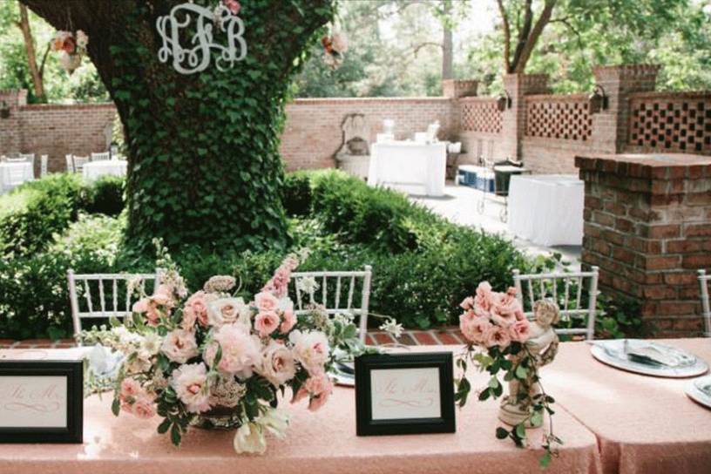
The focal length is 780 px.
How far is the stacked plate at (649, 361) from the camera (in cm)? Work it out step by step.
Endpoints: (589, 349), (708, 367)
Actual size ≈ 39.2 cm
Apparent size = √((708 − 589)² + (367 − 349)²) = 120 px
Depth = focal length × actual size ÷ apparent size = 780 × 39.2 ÷ 120 = 254.8 cm
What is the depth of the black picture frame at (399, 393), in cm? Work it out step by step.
Endpoints: (355, 393), (454, 393)
Actual size ≈ 24.7 cm
Apparent size = 454 − 355 = 99 px
Depth = focal length × actual size ÷ apparent size = 780 × 24.7 ÷ 99 = 194.6 cm
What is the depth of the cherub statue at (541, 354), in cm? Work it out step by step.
Endpoints: (545, 298), (516, 425)
Actual size ≈ 32.3 cm
Apparent size = √((545 − 516)² + (425 − 298)²) = 130 px
Depth = focal length × actual size ÷ apparent size = 780 × 32.3 ÷ 130 = 193.8 cm
